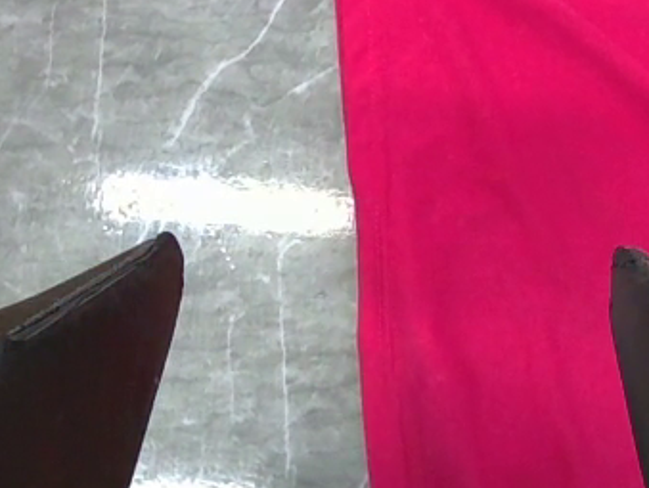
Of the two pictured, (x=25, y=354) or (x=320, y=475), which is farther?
(x=320, y=475)

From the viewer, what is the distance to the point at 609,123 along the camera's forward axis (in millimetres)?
335

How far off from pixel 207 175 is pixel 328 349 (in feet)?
0.309

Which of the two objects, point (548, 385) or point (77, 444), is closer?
point (77, 444)

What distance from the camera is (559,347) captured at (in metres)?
0.327

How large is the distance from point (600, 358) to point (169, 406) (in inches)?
7.41

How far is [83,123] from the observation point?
34.7 centimetres

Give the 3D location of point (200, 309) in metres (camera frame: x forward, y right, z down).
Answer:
(0.339, -0.053, 0.027)

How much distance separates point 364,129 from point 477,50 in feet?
0.216

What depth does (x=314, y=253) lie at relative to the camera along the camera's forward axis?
33.9cm

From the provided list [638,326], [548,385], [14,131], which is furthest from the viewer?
[14,131]

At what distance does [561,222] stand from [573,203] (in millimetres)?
11

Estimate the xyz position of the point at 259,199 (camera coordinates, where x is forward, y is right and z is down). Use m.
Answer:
(0.341, -0.028, -0.020)

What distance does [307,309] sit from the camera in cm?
33.7

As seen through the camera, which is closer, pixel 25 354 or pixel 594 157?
pixel 25 354

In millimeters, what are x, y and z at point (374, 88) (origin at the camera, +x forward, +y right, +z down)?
(342, 23, -72)

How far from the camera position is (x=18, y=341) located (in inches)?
3.92

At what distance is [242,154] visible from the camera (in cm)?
34.3

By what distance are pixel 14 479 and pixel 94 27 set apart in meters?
0.289

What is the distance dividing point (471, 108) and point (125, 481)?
25.1cm

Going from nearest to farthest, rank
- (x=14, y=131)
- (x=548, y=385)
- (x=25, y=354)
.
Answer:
(x=25, y=354) → (x=548, y=385) → (x=14, y=131)

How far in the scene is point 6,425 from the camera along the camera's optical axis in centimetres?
9.7

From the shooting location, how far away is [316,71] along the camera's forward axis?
0.345 m
